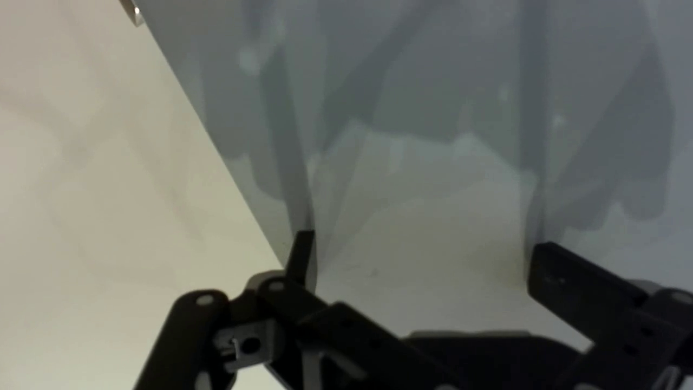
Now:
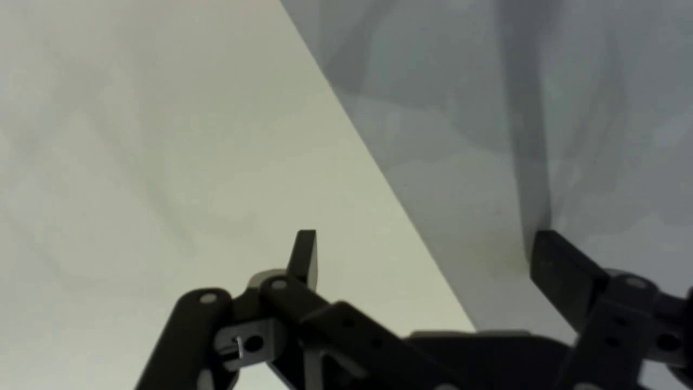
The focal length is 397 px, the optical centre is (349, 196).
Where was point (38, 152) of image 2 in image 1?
[82, 157]
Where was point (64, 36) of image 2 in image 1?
[114, 68]
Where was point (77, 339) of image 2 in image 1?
[96, 320]
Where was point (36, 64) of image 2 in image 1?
[89, 87]
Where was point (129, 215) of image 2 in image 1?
[151, 213]
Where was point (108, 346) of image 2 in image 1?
[122, 326]
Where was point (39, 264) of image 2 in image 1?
[71, 251]
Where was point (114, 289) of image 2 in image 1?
[133, 276]
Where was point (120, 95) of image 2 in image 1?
[154, 116]
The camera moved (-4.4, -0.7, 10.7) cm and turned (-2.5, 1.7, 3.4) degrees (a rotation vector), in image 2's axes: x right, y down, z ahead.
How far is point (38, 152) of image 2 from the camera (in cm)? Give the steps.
In image 1: (82, 157)
Lens distortion: small
With the camera's turn undone = (82, 157) rotated by (2.5, -1.7, -3.4) degrees = (61, 155)
Shift in x = 61 − 38 = 23 px
Pixels from centre = 61 − 349 = -288 px
Depth = (focal length × move right − pixels from centre × move ahead) / shift = (397 × (-4.4) − (-288) × 10.7) / 23 = (-1746.8 − (-3081.6)) / 23 = 1334.8 / 23 = 58.0 cm
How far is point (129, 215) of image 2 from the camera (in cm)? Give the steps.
In image 1: (151, 213)
Lens distortion: small
With the camera's turn undone = (151, 213) rotated by (2.5, -1.7, -3.4) degrees = (137, 208)
Shift in x = 137 − 129 = 8 px, too small to triangulate
Estimated depth ≈ 55.9 cm
